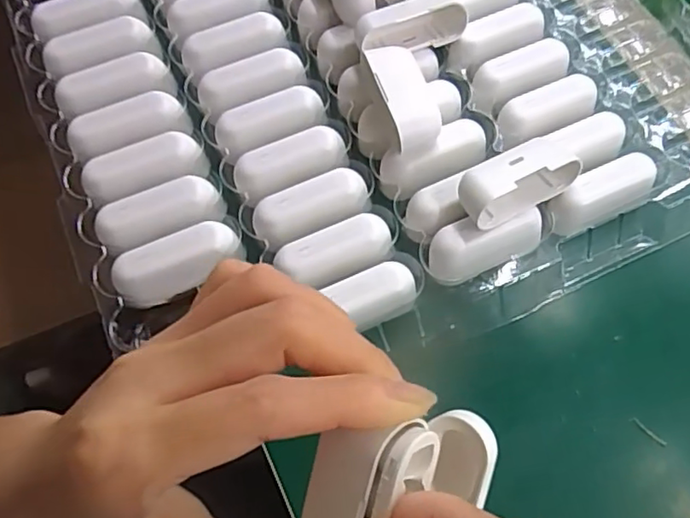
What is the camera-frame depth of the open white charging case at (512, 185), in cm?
30.8
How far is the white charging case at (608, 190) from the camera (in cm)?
32.7
